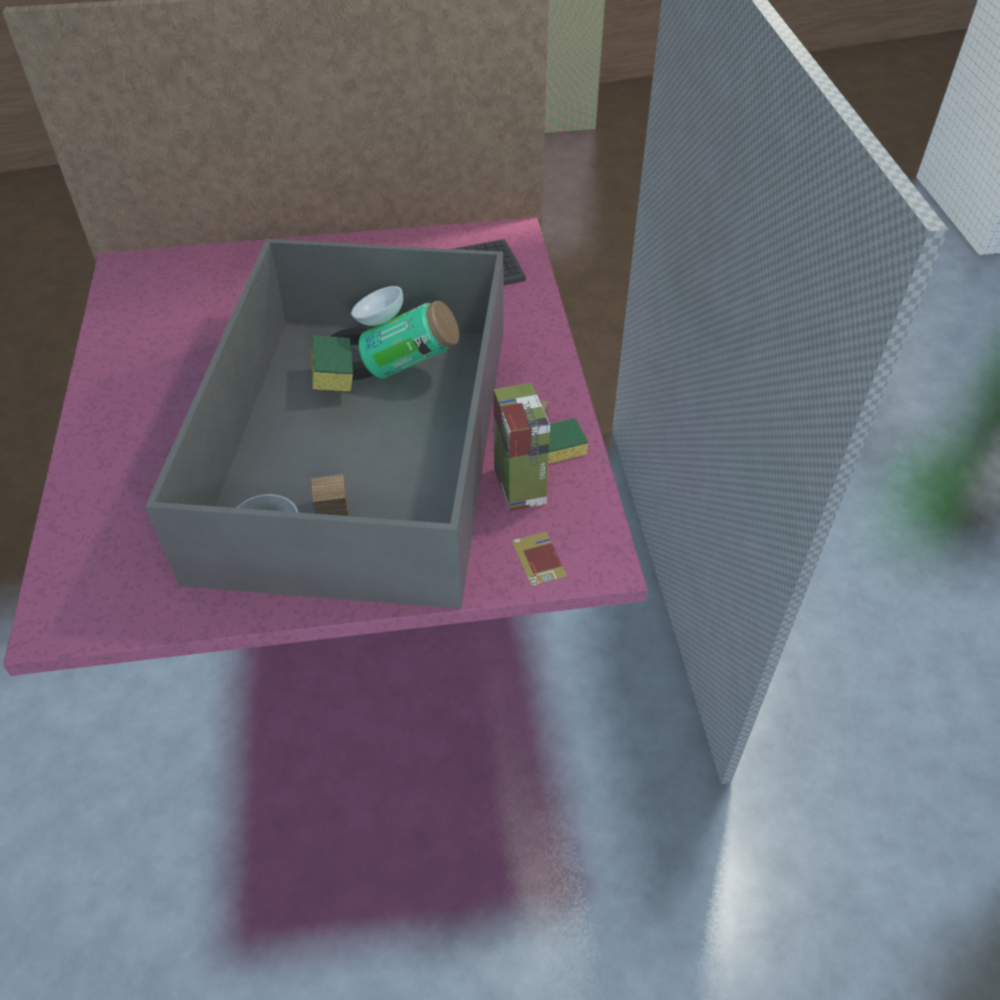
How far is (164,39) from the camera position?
1.625m

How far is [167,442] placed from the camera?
1.554m

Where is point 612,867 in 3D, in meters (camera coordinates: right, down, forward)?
(0.203, 0.664, 1.757)

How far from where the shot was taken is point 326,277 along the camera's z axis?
65.69 inches

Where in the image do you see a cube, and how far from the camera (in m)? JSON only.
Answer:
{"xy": [330, 495], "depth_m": 1.411}

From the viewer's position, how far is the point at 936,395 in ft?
8.486

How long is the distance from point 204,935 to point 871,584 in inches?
60.53

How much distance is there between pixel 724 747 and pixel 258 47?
1496mm

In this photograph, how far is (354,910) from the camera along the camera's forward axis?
1709mm

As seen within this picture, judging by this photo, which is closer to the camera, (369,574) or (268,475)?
(369,574)

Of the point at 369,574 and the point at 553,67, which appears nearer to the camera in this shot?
the point at 369,574

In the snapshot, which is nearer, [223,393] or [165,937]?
[223,393]

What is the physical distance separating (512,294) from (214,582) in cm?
79.6

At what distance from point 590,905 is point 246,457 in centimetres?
97.8

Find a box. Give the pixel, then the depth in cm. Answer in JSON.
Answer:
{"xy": [521, 446], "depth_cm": 135.6}

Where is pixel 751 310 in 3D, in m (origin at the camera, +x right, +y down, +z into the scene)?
(0.373, -0.281, 1.442)

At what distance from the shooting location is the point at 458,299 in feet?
5.498

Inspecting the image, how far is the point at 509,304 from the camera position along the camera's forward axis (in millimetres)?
1788

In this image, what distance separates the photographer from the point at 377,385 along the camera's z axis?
1637 mm
